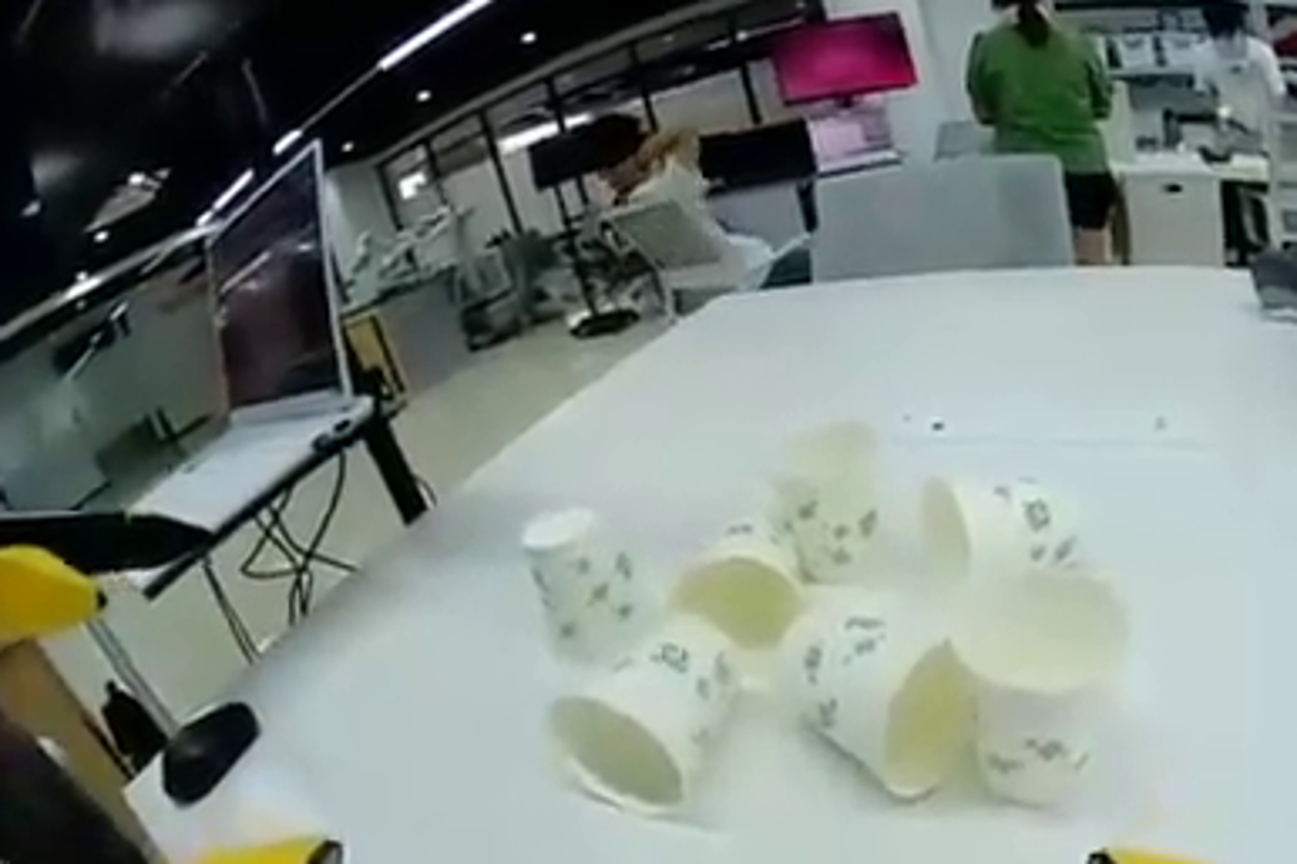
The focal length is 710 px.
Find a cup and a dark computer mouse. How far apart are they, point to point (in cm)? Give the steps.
Cup: pixel (633, 734), depth ≈ 30.6 cm
Dark computer mouse: pixel (210, 744), depth ≈ 42.2 cm
Difference across the image ≈ 35.4 cm
Depth difference = 42.2 − 30.6 = 11.6 cm
Total distance = √(difference across the image² + depth difference²) = √(35.4² + 11.6²) = 37.3 cm
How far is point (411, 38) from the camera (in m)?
3.358
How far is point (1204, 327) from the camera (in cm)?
67.5
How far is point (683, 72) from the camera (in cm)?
434.3
